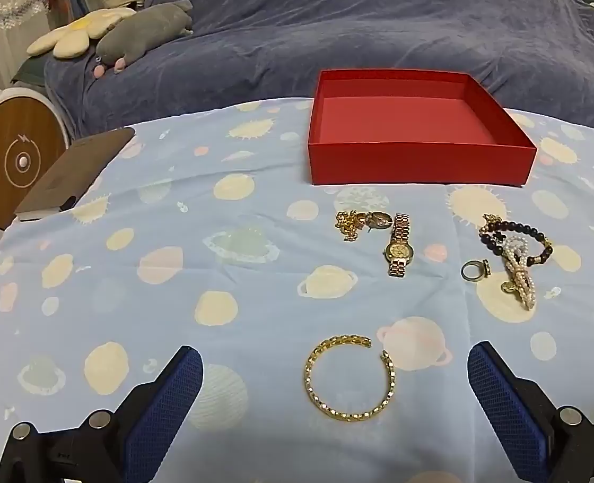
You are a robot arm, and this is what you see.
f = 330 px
camera depth of pixel (494,342) (centimetres) = 19.2
closer to camera (pixel (332,45) vs pixel (190,217)) = pixel (190,217)
pixel (226,126) distance from lens (centimetres) = 45.5
pixel (500,1) z distance from camera (centimetres) = 86.8
lens-to-pixel (389,182) distance (centimetres) = 32.2
pixel (531,17) distance from lens (centimetres) = 83.2
